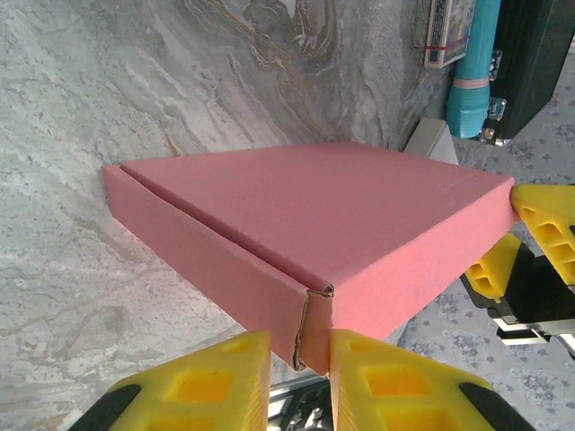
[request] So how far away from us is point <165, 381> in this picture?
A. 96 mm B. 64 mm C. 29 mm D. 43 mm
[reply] B
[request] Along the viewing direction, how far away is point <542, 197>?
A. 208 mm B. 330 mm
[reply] A
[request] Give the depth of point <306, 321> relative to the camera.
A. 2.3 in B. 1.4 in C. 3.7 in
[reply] C
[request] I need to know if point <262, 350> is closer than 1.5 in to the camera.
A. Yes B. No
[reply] B
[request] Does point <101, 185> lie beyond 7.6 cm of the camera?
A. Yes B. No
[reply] A
